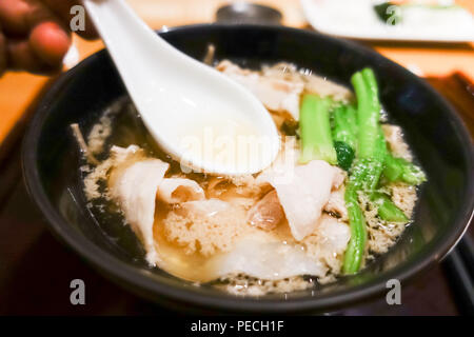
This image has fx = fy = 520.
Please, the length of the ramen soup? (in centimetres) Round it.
14

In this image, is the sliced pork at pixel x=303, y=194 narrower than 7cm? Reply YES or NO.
YES

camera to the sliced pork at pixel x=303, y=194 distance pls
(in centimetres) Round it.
21

